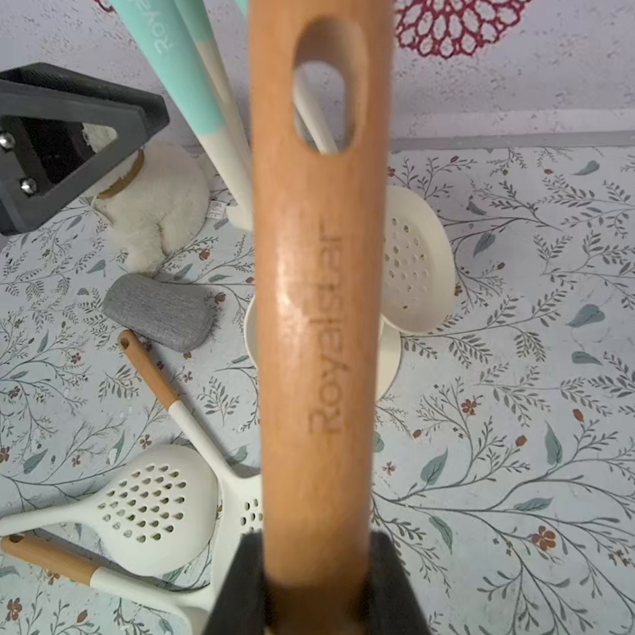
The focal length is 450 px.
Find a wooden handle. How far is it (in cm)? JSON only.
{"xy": [322, 0], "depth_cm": 5.8}
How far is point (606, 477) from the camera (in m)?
0.350
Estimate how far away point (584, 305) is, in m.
0.416
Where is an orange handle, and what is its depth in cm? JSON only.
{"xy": [31, 549], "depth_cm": 44.6}
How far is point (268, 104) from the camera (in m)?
0.062
